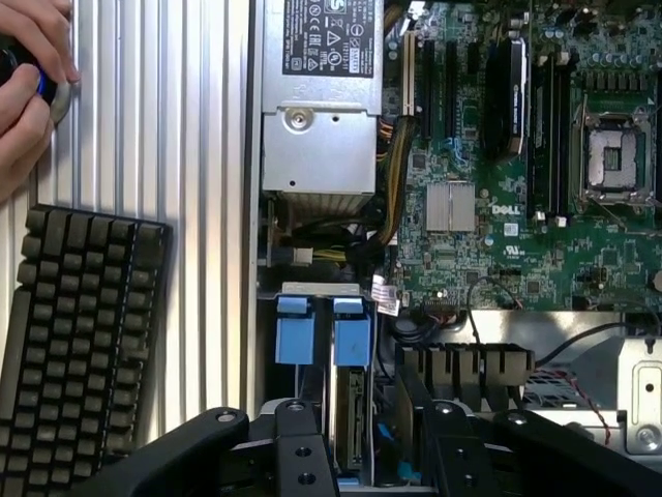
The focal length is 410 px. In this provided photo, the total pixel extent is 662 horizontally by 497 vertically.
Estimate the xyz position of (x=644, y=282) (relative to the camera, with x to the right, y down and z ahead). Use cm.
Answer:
(29.9, 2.8, 38.3)

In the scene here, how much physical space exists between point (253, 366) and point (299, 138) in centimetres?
12.7

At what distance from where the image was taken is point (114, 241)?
0.358 meters

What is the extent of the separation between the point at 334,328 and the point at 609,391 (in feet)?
0.751

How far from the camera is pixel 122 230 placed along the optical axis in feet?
1.166

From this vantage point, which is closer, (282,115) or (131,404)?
(282,115)

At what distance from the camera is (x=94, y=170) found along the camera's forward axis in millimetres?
389

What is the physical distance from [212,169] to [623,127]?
15.47 inches

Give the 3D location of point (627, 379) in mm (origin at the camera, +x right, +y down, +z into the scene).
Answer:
(220, 94, 299)

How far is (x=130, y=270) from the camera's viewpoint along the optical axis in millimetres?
361

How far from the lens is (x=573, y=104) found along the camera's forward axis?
37.9 centimetres

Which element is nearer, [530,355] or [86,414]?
[530,355]

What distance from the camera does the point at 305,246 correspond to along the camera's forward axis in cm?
30.5

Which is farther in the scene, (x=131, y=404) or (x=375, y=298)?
(x=131, y=404)

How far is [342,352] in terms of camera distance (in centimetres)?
23.6

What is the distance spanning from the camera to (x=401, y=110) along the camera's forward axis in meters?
0.365

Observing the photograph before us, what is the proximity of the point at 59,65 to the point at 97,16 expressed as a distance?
0.227 ft
